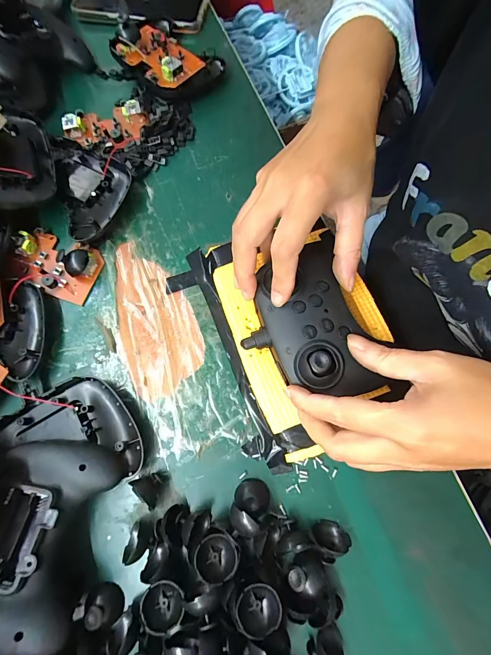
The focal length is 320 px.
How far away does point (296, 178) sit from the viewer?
19.8cm

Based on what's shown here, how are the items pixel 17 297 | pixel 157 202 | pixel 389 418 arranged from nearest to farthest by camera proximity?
pixel 389 418, pixel 17 297, pixel 157 202

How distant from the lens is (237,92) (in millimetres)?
362

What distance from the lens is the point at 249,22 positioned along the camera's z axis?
851mm

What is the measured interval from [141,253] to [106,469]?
192 mm

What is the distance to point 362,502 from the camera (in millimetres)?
242

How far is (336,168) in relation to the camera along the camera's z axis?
7.84 inches

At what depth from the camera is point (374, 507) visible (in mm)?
241

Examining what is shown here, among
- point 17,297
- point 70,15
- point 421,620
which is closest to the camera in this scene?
point 421,620

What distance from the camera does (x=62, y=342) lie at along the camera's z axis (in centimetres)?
28.9

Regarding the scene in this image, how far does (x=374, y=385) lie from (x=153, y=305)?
0.198 metres

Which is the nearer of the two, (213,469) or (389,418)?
(389,418)

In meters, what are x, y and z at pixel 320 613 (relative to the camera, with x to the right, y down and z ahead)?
(0.048, 0.185, 0.208)

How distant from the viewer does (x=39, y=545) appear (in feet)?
0.676

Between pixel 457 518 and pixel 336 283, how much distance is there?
191 millimetres

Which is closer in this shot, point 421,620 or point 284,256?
point 284,256

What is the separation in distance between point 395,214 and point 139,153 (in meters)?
0.263

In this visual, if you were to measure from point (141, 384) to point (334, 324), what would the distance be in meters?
0.166

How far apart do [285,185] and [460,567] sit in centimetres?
28.7

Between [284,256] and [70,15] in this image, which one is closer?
[284,256]

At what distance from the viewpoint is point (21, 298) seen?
290 mm

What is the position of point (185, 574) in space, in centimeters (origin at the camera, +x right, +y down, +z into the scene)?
(-4.2, 17.3, 22.5)

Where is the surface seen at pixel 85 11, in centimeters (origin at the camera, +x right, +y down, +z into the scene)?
(-19.8, -39.1, 39.7)
